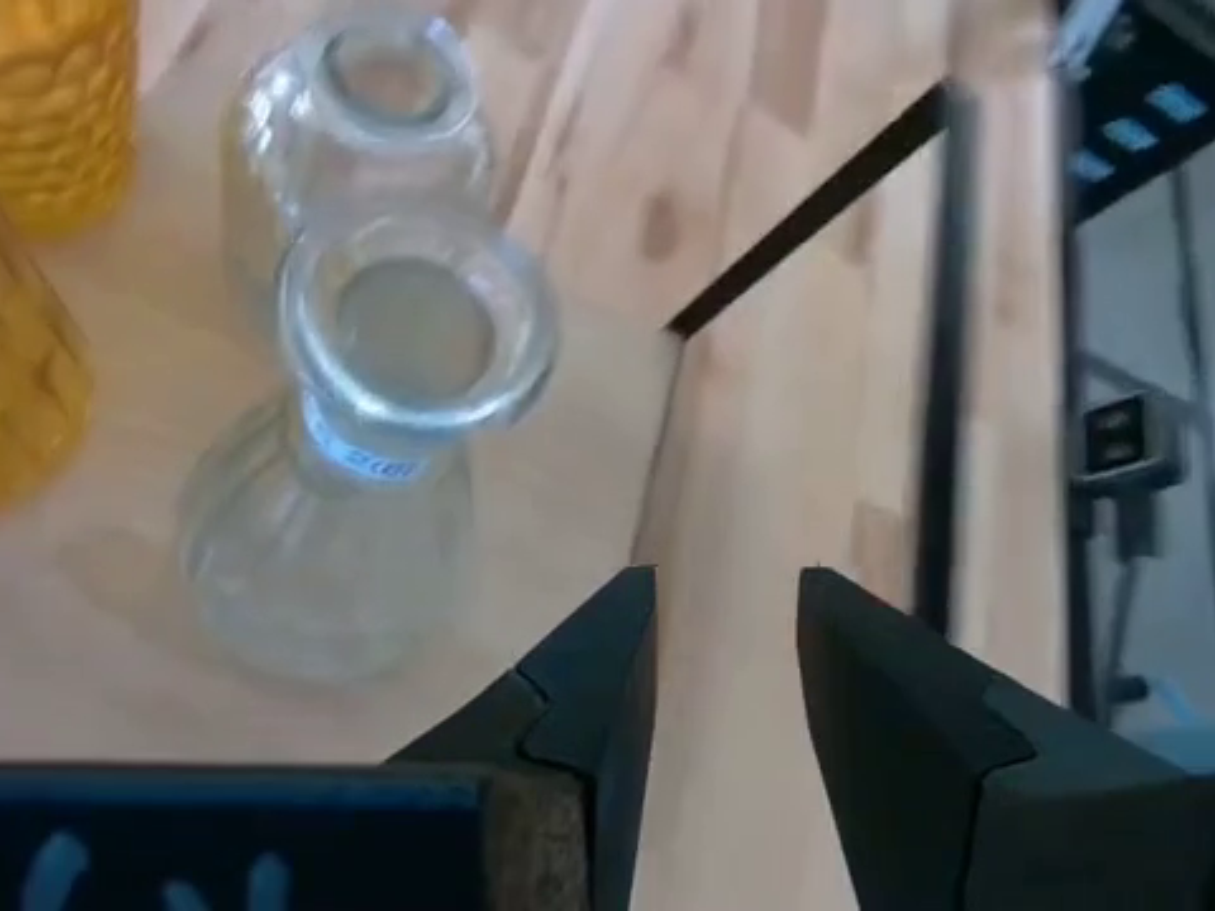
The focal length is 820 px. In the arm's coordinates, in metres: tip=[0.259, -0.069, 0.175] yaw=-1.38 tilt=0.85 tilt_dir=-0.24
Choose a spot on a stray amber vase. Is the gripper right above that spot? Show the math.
Stray amber vase: pixel (8, 72)
Going straight down, the gripper lands at: (445, 725)
Error right in the image ≈ -0.122 m
Error up in the image ≈ 0.107 m
Image right, in the arm's axes = (cos(yaw), sin(yaw)) = (cos(-1.38), sin(-1.38)) = (0.190, -0.982)
Image up, in the arm's axes = (-sin(yaw), cos(yaw)) = (0.982, 0.190)
Move = error right · image right + error up · image up = -0.122 · (0.190, -0.982) + 0.107 · (0.982, 0.190) = (0.082, 0.140) m
New position = tip + move = (0.259, -0.069) + (0.082, 0.140) = (0.341, 0.071) m
Length of the move = √(0.082² + 0.140²) = 0.162 m
Lined up (within 0.02 m)? 0.162 ≥ 0.02, so no
